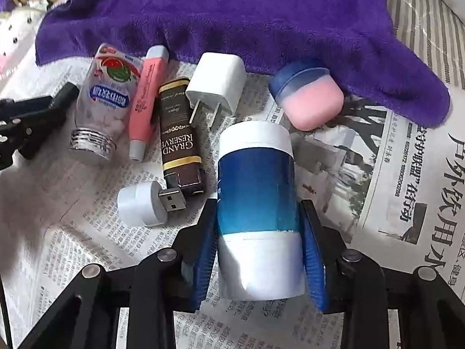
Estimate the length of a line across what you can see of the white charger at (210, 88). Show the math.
Physical span ≈ 3.0 cm
Edge pixels: (189, 82), (239, 97)
Span in the image = √((239 - 189)² + (97 - 82)²) = 52 px
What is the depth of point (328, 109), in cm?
13.2
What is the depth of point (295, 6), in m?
0.19
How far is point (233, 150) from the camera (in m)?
0.11
